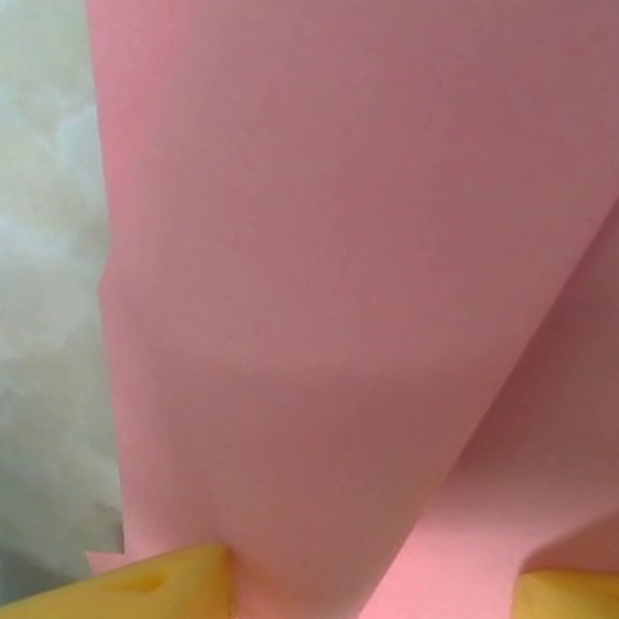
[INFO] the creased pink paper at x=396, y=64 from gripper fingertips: 2.5 inches
